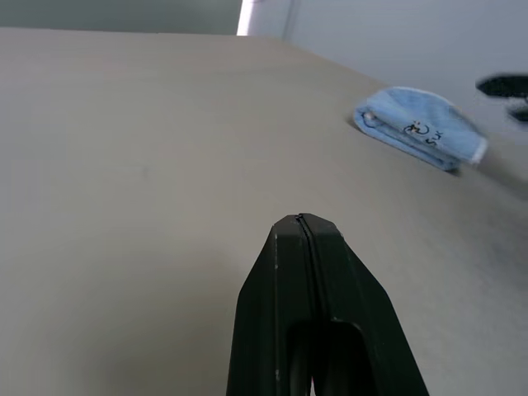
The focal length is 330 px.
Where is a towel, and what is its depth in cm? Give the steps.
Position in the image: (417, 121)
Endpoints: (368, 98), (484, 153)
Size in pixels = √((484 - 368)² + (153 - 98)²) = 128 px
Real size ≈ 15.0 cm
Depth = focal length · real size / size in pixels = 330 · 15.0 / 128 = 38.7 cm
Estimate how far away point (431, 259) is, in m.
0.251
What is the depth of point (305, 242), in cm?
7.3
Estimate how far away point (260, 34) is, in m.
0.894
